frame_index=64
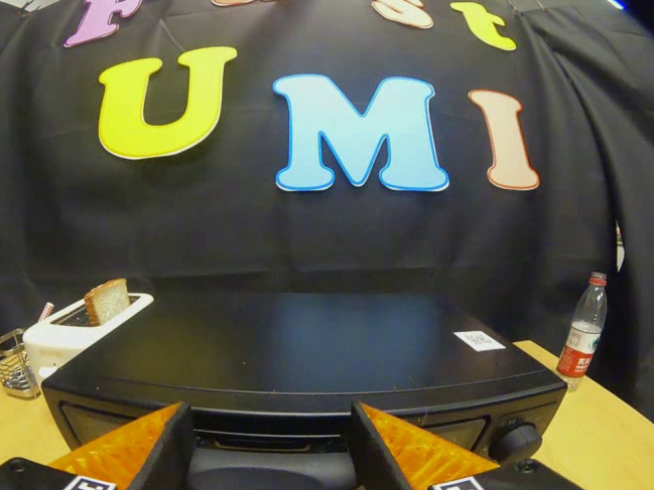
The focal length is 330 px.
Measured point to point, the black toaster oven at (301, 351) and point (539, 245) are 76.7 centimetres apart.
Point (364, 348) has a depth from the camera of 21.2 centimetres.
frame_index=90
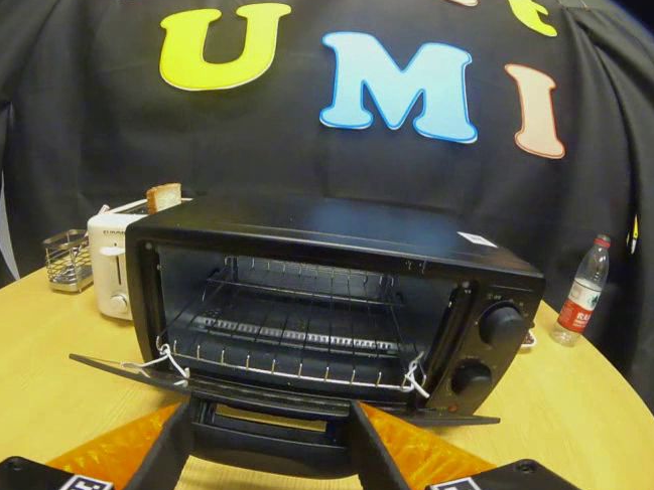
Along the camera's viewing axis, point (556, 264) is 75.2 centimetres out.
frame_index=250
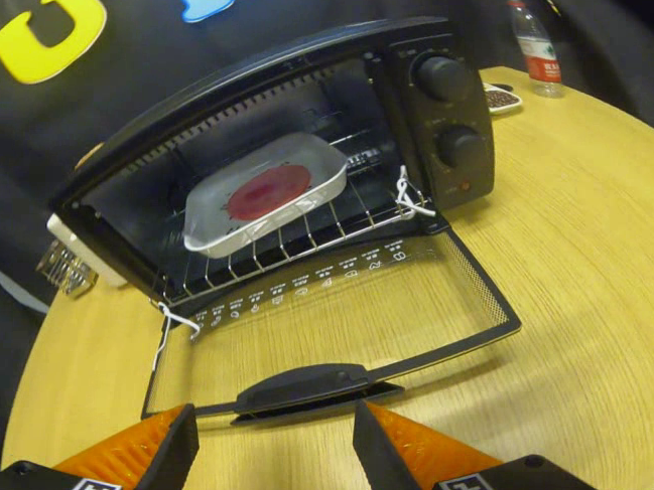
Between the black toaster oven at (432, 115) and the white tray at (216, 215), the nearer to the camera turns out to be the black toaster oven.
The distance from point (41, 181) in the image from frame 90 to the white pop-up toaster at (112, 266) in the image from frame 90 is 61.9 centimetres.
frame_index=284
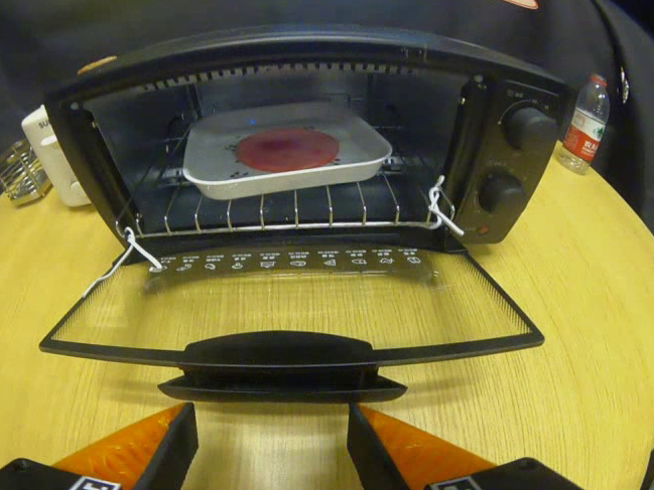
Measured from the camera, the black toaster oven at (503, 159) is 20.8 centimetres away.
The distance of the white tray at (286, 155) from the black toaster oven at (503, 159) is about 16.4 centimetres.
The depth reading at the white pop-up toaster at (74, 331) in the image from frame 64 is 25.7 centimetres.
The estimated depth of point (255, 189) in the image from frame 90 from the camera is 69.1 centimetres.
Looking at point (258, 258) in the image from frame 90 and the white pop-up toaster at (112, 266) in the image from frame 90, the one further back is the white pop-up toaster at (112, 266) in the image from frame 90.
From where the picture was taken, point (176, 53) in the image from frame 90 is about 60.4 centimetres away.
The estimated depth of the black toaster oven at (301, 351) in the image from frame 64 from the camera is 20.5 centimetres.
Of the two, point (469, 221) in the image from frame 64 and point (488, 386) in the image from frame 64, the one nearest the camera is point (488, 386) in the image from frame 64.
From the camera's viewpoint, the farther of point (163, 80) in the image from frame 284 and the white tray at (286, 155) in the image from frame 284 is the white tray at (286, 155) in the image from frame 284.
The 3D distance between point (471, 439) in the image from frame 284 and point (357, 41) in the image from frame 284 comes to 27.3 centimetres.
